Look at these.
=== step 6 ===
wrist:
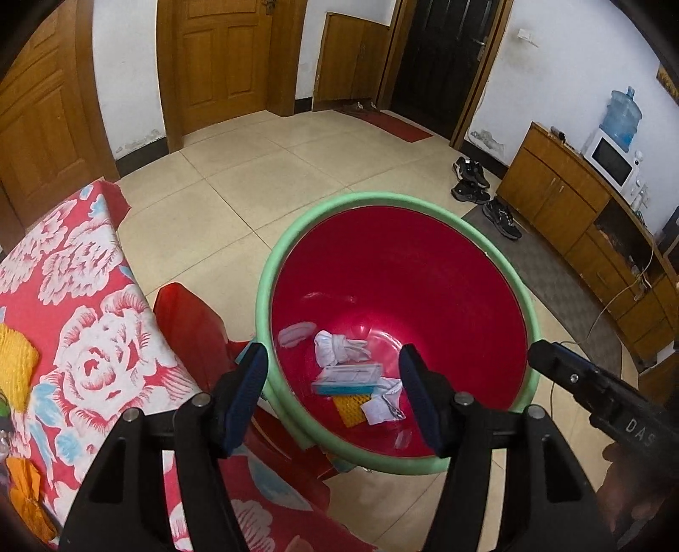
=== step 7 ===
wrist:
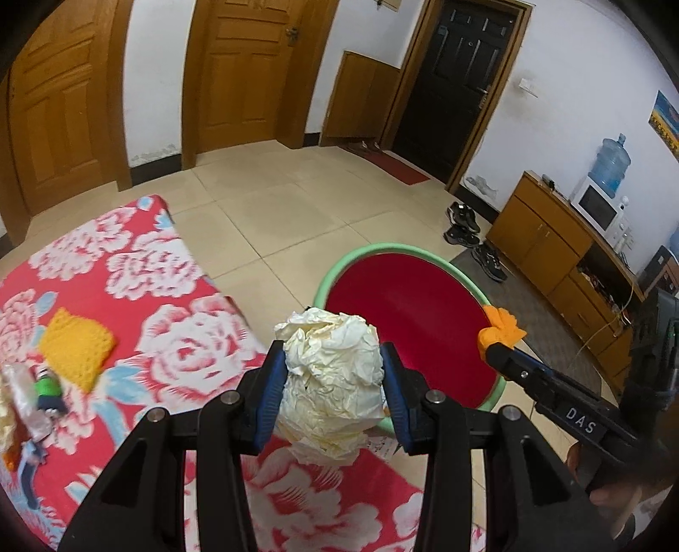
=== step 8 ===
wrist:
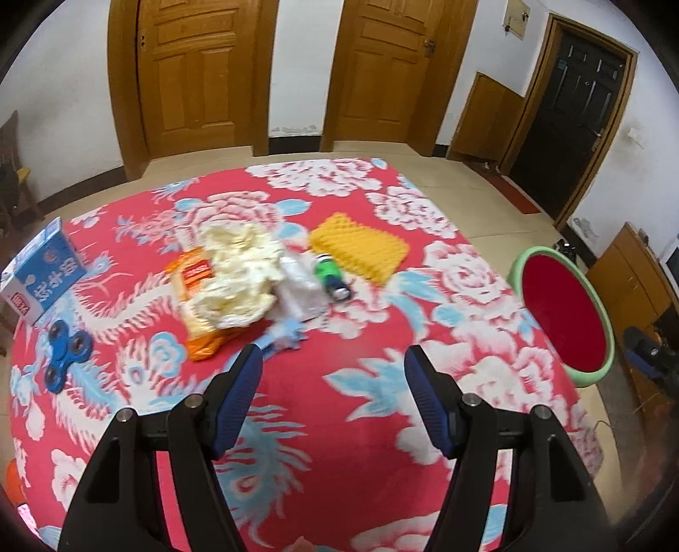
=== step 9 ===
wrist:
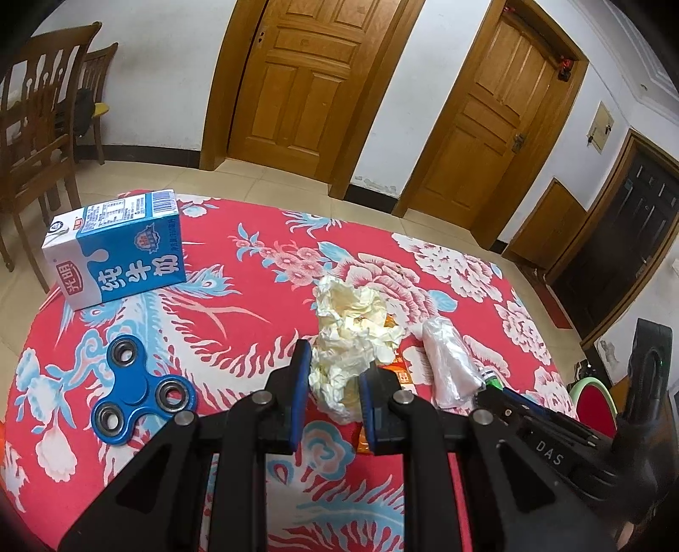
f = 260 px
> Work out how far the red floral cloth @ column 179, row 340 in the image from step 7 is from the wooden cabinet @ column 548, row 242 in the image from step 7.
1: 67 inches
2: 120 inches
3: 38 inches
1
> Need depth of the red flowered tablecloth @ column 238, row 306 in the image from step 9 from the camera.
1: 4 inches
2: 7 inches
2
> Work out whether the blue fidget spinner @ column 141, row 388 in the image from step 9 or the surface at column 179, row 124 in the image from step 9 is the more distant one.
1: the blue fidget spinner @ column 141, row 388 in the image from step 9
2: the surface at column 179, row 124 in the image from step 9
2
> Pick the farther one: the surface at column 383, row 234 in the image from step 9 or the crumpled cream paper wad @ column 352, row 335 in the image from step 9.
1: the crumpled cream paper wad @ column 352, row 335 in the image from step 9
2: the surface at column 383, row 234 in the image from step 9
2
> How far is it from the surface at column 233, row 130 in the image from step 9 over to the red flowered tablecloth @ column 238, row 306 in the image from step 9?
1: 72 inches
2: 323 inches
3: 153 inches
1
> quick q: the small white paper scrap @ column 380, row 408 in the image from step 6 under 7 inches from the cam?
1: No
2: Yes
1
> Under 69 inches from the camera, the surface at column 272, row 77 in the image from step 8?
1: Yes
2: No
1
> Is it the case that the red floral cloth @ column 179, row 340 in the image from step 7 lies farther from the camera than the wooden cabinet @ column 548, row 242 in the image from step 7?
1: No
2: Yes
1
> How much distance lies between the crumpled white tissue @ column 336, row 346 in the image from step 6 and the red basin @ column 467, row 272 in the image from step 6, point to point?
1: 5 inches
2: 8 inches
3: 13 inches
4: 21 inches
2
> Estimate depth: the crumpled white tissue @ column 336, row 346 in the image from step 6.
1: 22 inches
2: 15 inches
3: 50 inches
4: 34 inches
2
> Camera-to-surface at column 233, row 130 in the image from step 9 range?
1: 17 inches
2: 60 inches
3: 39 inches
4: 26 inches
2
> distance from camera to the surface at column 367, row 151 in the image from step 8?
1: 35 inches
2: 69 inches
2
